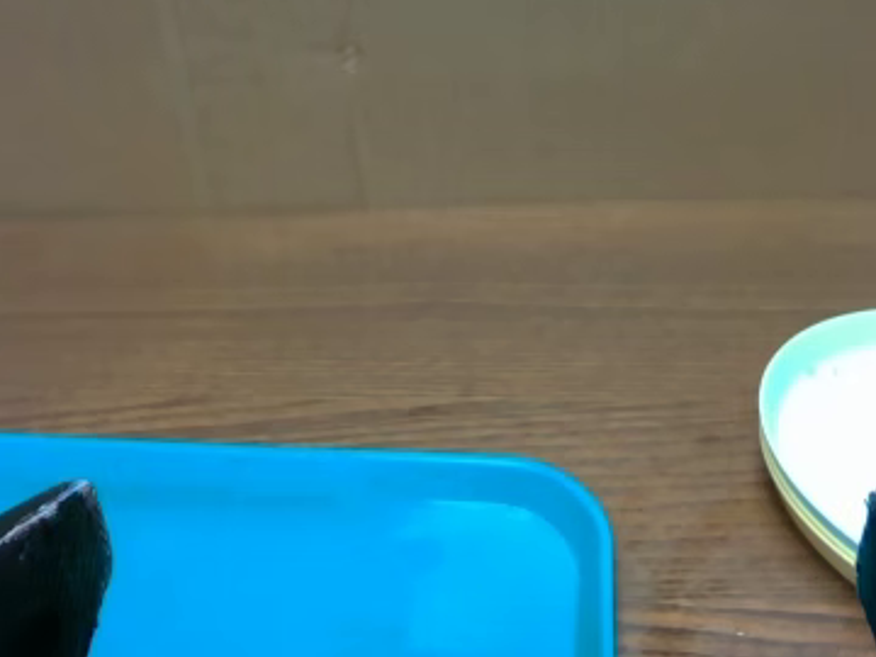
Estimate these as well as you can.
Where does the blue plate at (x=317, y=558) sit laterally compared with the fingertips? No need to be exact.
Something like 7 centimeters left.

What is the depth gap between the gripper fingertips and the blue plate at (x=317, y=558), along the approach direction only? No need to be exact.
The blue plate at (x=317, y=558) is 17 centimeters ahead.

